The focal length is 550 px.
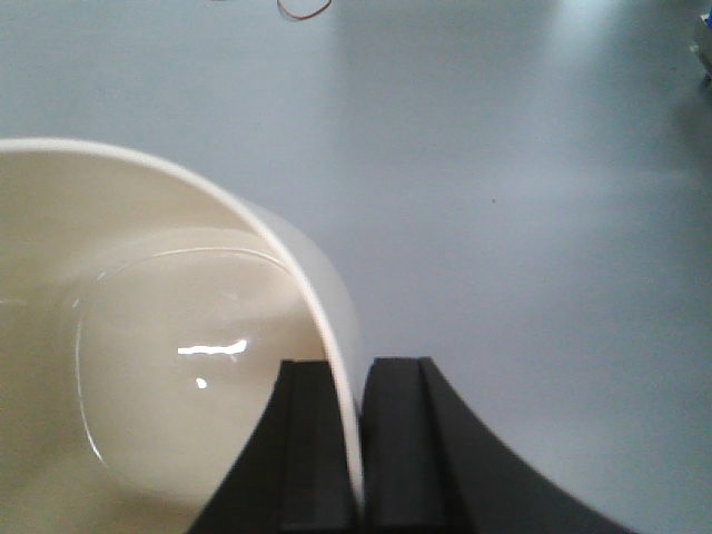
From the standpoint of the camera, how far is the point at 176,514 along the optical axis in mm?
159

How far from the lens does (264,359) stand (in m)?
0.170

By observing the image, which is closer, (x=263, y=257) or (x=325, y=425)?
(x=325, y=425)

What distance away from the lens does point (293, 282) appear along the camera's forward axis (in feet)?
0.553

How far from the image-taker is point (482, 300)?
1251mm

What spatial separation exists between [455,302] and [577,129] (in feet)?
2.416

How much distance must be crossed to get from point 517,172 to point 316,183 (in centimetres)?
55.9

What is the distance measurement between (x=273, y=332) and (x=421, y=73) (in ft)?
4.514

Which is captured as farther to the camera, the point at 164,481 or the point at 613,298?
the point at 613,298

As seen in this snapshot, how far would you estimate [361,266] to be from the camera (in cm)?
134.2

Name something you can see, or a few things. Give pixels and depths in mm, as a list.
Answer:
- white bin (145, 356): 172 mm

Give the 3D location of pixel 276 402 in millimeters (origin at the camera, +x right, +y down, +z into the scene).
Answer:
(-14, 27, 96)

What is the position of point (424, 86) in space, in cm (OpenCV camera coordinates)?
(21.2, -50.4, 170.4)

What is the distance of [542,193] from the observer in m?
1.465

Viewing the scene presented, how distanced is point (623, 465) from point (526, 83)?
48.01 inches

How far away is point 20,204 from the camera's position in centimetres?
13.3

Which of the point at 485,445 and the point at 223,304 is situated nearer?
the point at 485,445

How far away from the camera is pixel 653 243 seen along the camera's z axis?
4.366ft
